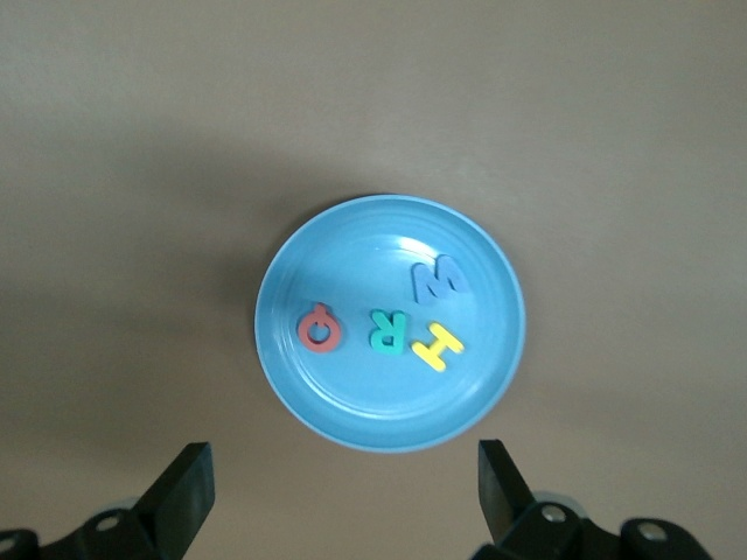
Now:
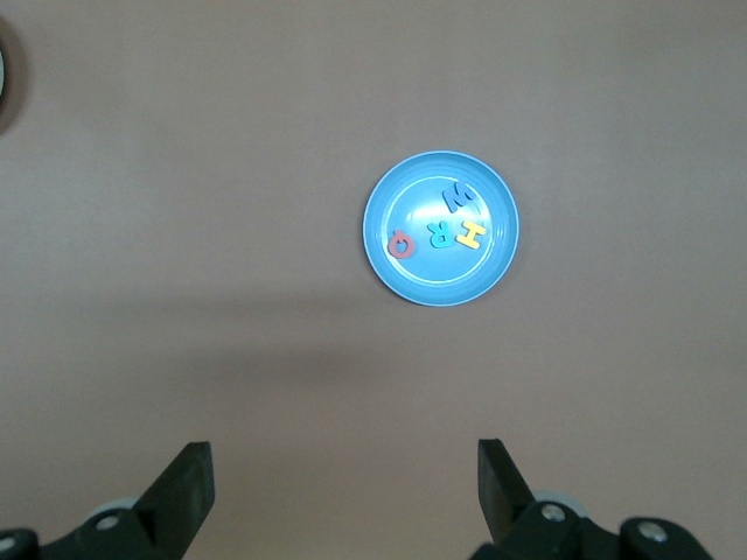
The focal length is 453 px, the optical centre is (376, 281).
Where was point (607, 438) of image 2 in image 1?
out of view
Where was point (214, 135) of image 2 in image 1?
[29, 34]
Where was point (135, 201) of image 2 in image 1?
out of view
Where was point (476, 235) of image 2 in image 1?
[446, 350]
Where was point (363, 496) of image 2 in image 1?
out of view
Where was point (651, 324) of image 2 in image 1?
hidden
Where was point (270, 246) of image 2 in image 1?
[98, 265]
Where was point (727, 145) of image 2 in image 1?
out of view
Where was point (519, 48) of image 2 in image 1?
[622, 59]
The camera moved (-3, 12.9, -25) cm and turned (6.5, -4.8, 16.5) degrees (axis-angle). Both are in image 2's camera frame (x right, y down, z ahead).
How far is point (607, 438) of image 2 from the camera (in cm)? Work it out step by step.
Match in image 1: out of view, so can't triangulate
Estimated depth ≈ 61.4 cm
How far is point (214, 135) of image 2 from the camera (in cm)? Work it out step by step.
Match in image 1: (29, 34)
Lens distortion: small
Without the rotation = (29, 34) rotated by (-6.5, 4.8, -16.5) degrees = (55, 200)
Shift in x = 55 - 214 = -159 px
Pixels from centre = 55 - 376 = -321 px
Depth = (focal length × move right - pixels from centre × move ahead) / shift = (453 × (-3) - (-321) × (-25)) / (-159) = (-1359 - 8025) / (-159) = -9384 / (-159) = 59.0 cm
